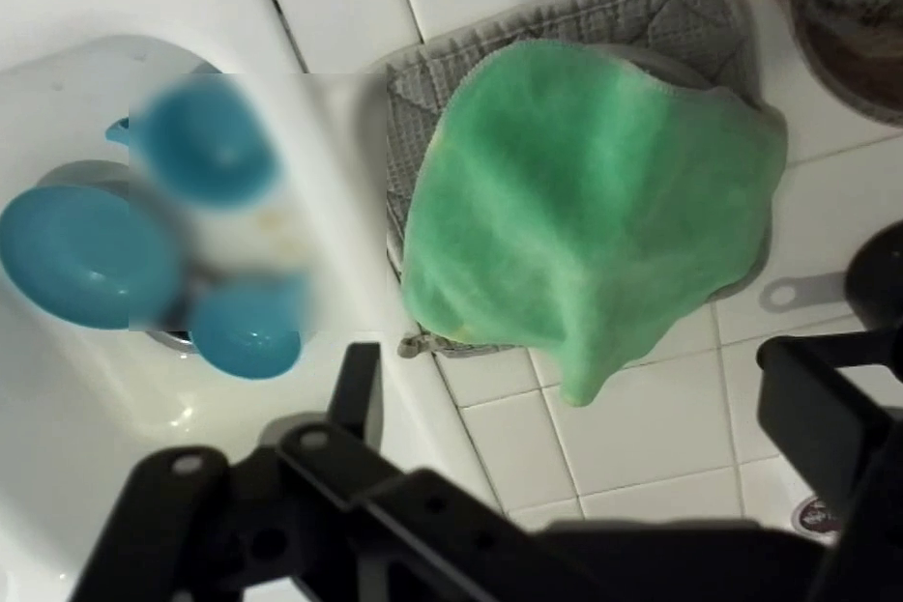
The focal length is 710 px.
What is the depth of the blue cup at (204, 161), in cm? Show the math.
True span ≈ 9.0 cm
Edges: (161, 96), (233, 206)
Apparent span = sqrt((233 - 161)^2 + (206 - 96)^2) = 131 px
Distance from the camera = focal length * true span / apparent span = 710 * 9.0 / 131 = 48.8 cm
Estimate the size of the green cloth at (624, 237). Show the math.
True span ≈ 17.2 cm
Edges: (424, 161), (737, 280)
Apparent span = sqrt((737 - 424)^2 + (280 - 161)^2) = 335 px
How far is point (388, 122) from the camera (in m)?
0.336
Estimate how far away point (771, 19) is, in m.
0.318
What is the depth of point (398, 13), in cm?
31.9
